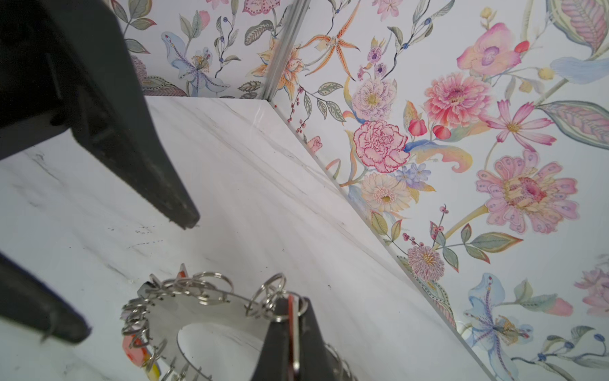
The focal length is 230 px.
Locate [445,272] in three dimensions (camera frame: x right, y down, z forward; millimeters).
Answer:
(354, 193, 606)

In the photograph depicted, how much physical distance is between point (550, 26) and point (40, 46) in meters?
0.645

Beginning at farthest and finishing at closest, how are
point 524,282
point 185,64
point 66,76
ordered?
point 185,64
point 524,282
point 66,76

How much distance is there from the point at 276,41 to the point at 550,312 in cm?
93.9

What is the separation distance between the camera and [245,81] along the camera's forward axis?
0.776 metres

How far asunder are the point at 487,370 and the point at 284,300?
72.5 centimetres

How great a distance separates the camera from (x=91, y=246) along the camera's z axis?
0.313 metres

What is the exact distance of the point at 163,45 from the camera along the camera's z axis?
54.3 centimetres

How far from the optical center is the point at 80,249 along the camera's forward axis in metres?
0.305

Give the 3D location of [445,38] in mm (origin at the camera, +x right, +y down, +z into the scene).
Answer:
(303, -307, 496)

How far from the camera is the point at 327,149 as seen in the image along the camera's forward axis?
757 millimetres

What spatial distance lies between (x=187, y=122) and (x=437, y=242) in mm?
697

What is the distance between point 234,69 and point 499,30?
26.29 inches

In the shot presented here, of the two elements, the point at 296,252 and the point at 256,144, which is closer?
the point at 296,252

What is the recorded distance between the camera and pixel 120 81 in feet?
0.239

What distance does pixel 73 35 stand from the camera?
6.4 centimetres

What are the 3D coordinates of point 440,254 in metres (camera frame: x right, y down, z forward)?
(0.342, 0.150, 0.605)

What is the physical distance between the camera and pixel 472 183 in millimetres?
528

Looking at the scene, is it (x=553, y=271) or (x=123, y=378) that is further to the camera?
(x=553, y=271)

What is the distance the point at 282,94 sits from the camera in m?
0.830

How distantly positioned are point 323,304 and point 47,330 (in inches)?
16.96

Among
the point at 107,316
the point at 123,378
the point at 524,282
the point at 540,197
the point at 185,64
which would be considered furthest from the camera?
the point at 185,64

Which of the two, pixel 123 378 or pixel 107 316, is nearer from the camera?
pixel 123 378
